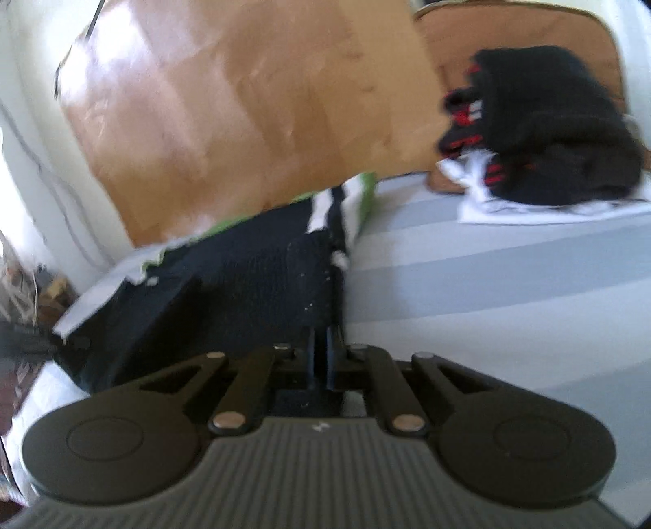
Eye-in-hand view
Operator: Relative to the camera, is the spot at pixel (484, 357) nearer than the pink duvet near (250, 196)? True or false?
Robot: No pink duvet in view, so I can't say.
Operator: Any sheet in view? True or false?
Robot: true
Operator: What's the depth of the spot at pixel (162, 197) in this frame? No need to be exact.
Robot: Roughly 57 centimeters from the viewpoint.
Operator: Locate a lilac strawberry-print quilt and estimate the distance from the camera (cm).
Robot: I can't tell, because I don't see any lilac strawberry-print quilt.
